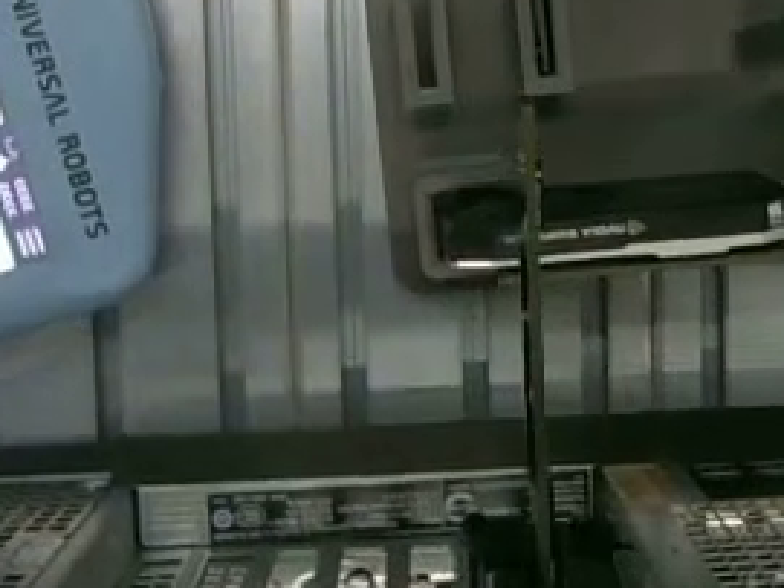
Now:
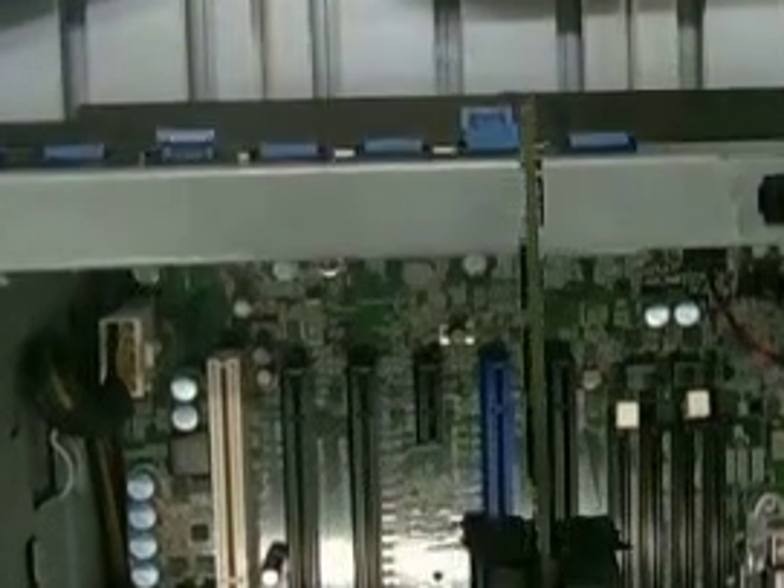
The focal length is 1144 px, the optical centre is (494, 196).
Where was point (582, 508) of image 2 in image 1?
out of view
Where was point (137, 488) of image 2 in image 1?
out of view
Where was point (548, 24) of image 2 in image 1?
[573, 328]
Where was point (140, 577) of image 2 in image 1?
out of view
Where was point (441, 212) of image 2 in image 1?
out of view
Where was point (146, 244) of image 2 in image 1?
out of view
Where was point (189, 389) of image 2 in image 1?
out of view
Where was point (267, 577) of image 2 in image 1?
out of view
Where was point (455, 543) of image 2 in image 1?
out of view
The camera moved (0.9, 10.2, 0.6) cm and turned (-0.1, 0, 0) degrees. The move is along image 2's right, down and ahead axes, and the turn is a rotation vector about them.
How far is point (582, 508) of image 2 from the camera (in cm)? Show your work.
In image 1: out of view, so can't triangulate
Depth ≈ 36.1 cm
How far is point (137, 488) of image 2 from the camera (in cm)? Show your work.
In image 1: out of view, so can't triangulate
Depth ≈ 34.2 cm
